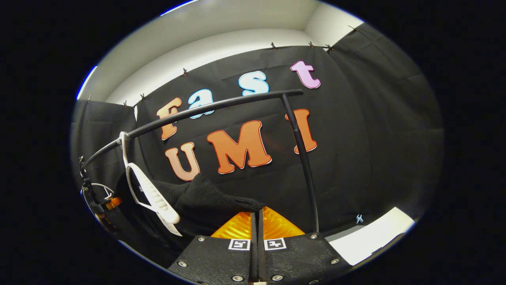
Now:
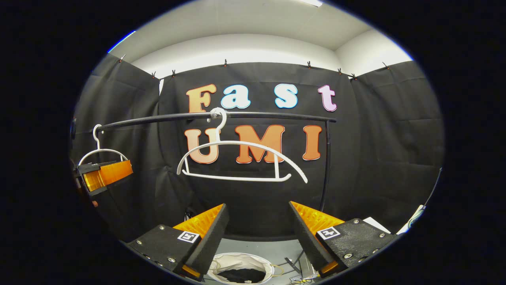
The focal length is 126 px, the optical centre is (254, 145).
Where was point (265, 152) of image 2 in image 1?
[246, 155]
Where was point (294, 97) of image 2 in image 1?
[264, 83]
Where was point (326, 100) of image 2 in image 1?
[304, 77]
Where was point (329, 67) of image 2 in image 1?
[299, 44]
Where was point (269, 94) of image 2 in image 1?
[234, 89]
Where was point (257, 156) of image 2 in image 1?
[239, 162]
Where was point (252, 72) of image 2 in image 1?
[212, 72]
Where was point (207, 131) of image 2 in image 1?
[182, 147]
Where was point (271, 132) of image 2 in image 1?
[247, 130]
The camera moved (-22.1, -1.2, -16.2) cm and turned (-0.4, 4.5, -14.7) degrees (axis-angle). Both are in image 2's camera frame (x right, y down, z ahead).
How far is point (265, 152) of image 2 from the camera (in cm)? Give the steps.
In image 1: (246, 155)
Lens distortion: small
Without the rotation = (246, 155) rotated by (0.4, -4.5, 14.7) degrees = (234, 151)
Disparity in x = 234 - 265 = -31 px
Pixels from centre = 234 - 254 = -20 px
Depth = (focal length * move right - pixels from centre * move ahead) / disparity = (126 * (-22.1) - (-20) * (-16.2)) / (-31) = (-2784.6 - 324) / (-31) = -3108.6 / (-31) = 100.3 cm
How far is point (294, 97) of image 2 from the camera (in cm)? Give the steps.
In image 1: (264, 83)
Lens distortion: too large to triangulate
Estimated depth ~ 101.5 cm
